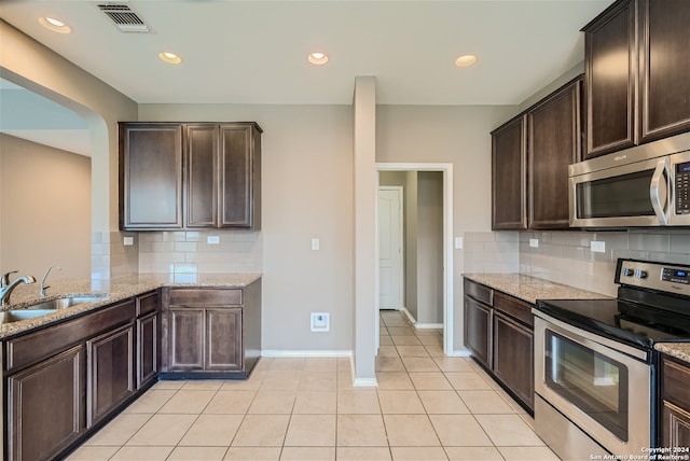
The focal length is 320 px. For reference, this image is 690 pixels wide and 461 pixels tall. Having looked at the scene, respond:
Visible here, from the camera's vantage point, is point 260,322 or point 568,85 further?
point 260,322

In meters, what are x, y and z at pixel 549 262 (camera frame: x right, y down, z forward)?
(1.90, 0.30, 3.00)

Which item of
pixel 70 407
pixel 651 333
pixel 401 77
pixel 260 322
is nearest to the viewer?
pixel 651 333

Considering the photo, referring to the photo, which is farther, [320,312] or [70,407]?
[320,312]

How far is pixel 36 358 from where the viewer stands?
174 centimetres

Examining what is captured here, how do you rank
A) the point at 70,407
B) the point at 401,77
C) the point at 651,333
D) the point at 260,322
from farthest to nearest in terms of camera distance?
the point at 260,322
the point at 401,77
the point at 70,407
the point at 651,333

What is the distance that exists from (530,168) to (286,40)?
221cm

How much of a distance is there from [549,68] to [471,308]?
2.28 metres

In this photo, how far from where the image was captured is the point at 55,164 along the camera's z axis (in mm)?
4633

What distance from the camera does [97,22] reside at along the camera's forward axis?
209 centimetres

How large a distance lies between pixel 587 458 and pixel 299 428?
5.50 feet

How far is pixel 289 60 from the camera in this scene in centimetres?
257

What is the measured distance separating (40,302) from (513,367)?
137 inches

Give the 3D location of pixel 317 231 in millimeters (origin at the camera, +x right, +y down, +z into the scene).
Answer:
(-298, 6, 3498)

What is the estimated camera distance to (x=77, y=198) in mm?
5000

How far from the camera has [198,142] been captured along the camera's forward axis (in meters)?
3.14

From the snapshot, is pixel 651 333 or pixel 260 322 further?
pixel 260 322

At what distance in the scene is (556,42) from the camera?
7.59ft

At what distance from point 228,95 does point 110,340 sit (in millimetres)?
2406

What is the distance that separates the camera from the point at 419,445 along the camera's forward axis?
2.05m

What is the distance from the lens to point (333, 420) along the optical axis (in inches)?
91.1

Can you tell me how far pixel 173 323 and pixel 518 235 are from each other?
140 inches

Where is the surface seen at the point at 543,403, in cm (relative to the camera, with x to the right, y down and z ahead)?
(126, 110, 205)
